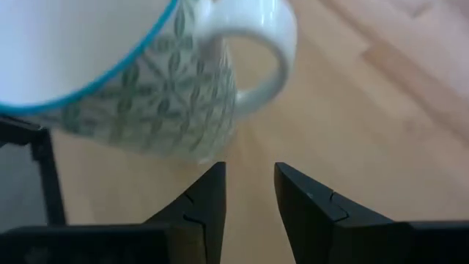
| lateral gap to the mug | 42 millimeters to the left. |
| gap fingertips the handle | 64 millimeters. |
| depth at the mug | 64 millimeters. |
